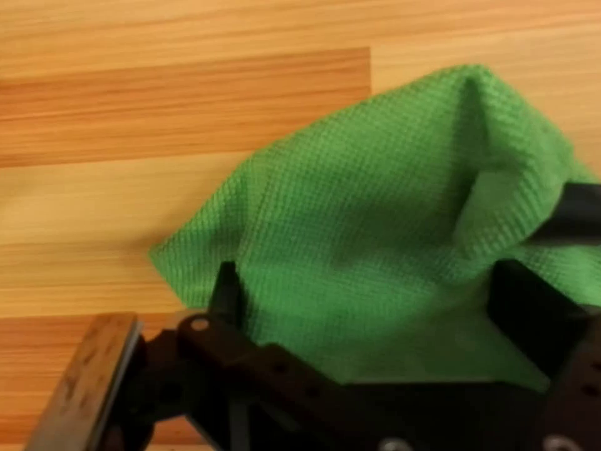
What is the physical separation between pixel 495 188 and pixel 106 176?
0.431 feet

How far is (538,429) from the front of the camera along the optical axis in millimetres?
73

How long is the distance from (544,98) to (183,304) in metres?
0.139

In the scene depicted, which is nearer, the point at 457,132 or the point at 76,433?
the point at 76,433

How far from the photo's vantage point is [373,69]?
0.485ft

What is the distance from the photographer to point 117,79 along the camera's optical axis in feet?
0.513

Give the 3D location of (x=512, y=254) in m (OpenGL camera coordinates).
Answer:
(0.068, -0.009, -0.148)

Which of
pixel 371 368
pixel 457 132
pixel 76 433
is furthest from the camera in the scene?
pixel 371 368

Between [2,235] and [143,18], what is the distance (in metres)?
0.099

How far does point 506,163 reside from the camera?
132mm

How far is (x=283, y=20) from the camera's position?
0.147 metres

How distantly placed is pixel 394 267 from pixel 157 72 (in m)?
0.103

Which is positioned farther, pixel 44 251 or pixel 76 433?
pixel 44 251

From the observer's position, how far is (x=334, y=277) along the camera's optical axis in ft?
0.515

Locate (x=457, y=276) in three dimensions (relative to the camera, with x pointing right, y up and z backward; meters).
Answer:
(0.051, -0.017, -0.151)

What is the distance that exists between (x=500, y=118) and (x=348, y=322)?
0.267ft

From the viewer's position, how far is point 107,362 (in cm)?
9.6

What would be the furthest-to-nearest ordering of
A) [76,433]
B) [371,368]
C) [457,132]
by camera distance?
[371,368] > [457,132] > [76,433]

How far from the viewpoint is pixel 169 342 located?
0.115m

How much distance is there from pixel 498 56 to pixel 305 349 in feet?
0.378

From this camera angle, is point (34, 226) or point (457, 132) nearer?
point (457, 132)

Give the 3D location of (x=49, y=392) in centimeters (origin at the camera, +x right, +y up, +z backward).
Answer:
(-10.6, -7.0, -19.2)

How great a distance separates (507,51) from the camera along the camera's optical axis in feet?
0.470
